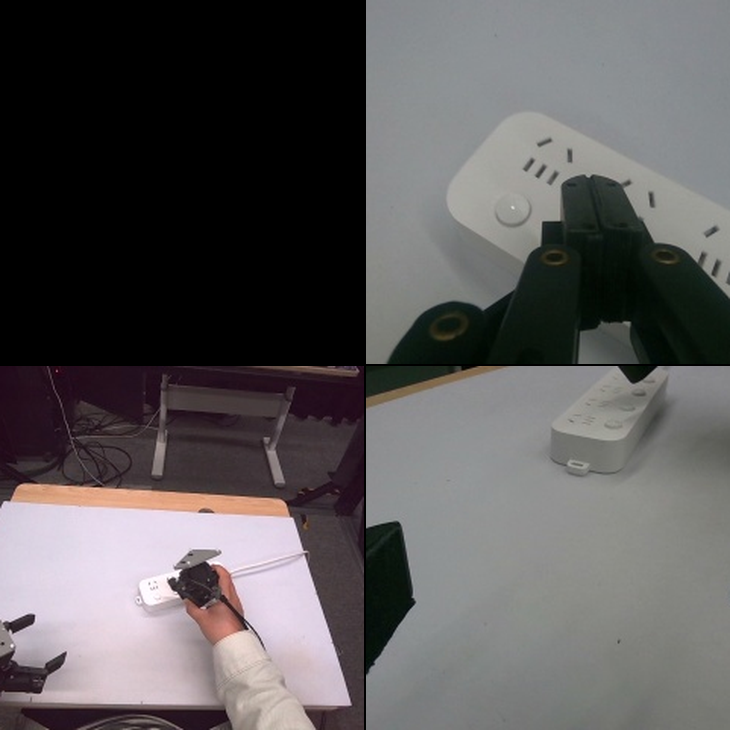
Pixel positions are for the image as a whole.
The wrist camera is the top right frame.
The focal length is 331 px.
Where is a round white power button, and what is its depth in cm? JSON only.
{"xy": [512, 209], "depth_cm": 13.7}
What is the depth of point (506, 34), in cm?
23.5
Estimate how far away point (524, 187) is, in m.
0.14
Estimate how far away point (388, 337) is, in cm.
14.1
